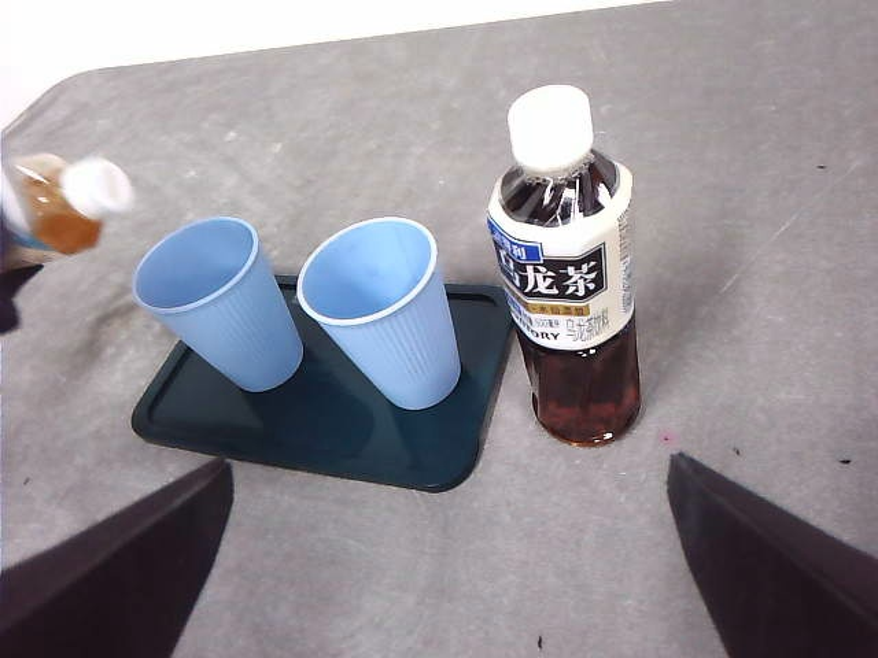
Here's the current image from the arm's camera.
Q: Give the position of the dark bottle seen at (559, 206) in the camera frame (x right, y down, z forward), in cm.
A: [4.3, -4.7, 24.1]
